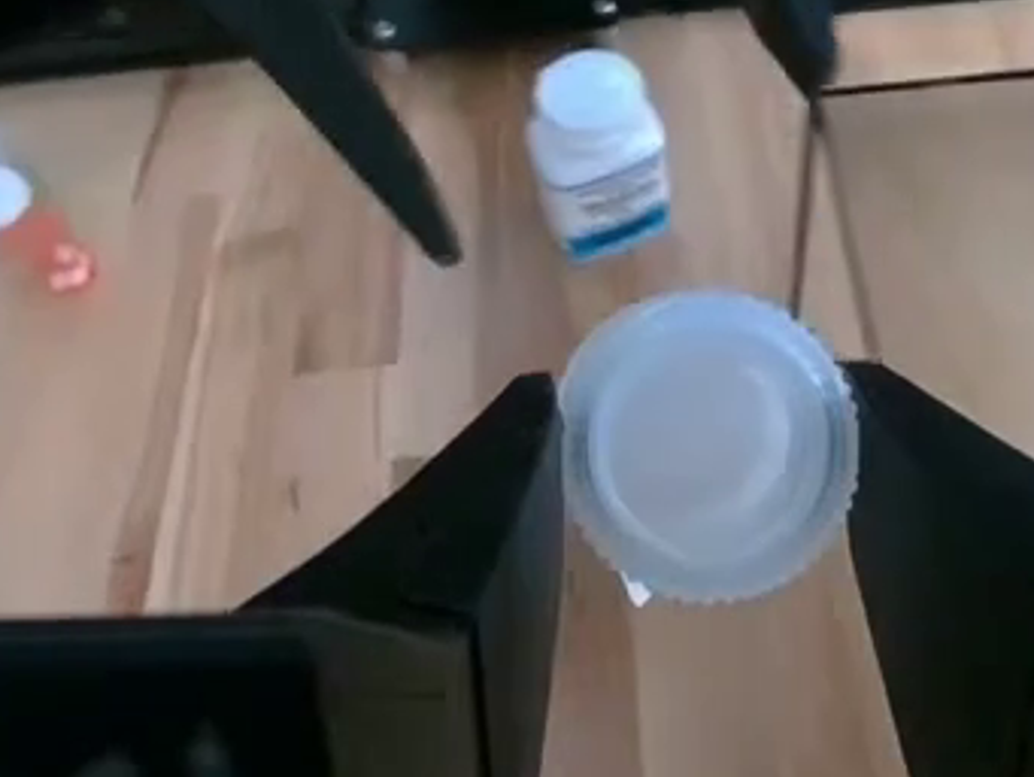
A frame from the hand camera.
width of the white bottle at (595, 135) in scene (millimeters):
48
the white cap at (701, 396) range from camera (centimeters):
10
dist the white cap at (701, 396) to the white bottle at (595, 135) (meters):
0.26
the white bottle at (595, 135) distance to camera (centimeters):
35
